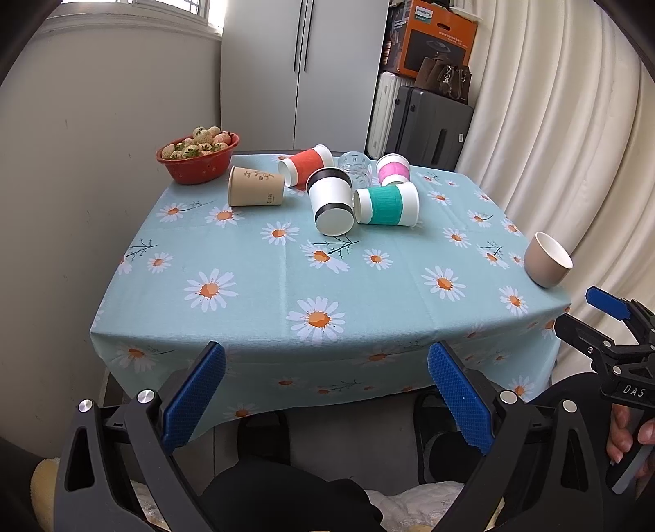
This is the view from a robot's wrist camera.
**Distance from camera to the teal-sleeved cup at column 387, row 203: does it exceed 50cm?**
No.

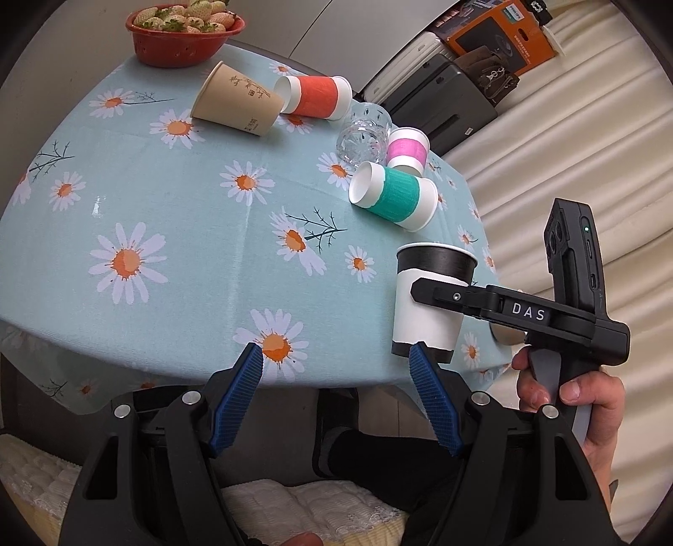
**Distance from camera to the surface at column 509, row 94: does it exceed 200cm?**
No.

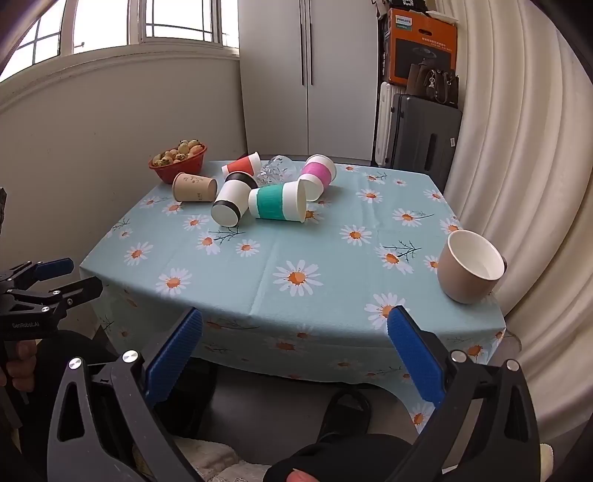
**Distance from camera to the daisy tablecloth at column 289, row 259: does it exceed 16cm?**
Yes.

